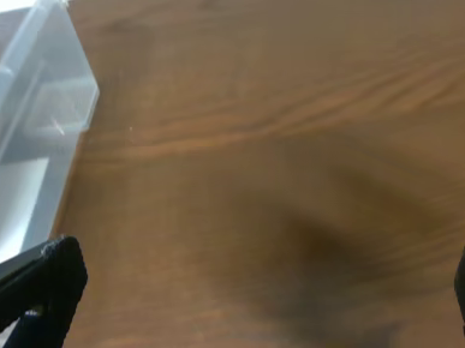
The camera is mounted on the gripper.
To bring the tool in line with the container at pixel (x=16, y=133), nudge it left.
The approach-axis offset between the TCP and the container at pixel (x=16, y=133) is nineteen centimetres.
